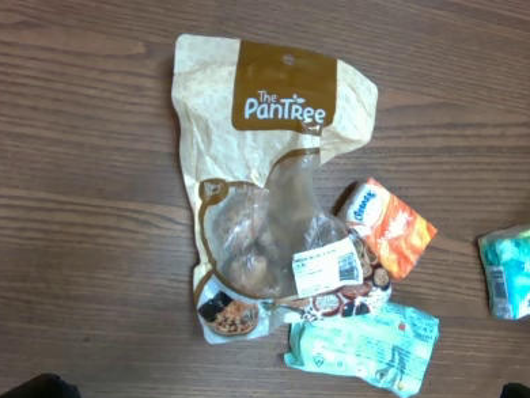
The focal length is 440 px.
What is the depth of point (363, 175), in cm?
37.5
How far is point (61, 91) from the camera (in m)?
0.32
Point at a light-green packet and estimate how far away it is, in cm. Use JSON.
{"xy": [371, 347], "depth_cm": 34.5}
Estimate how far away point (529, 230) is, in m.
0.37
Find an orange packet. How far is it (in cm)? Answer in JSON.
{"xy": [396, 231], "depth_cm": 35.1}
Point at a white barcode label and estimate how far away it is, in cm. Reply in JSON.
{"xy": [326, 266], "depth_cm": 30.9}
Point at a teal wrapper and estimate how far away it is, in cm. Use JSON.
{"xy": [514, 253], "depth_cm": 36.8}
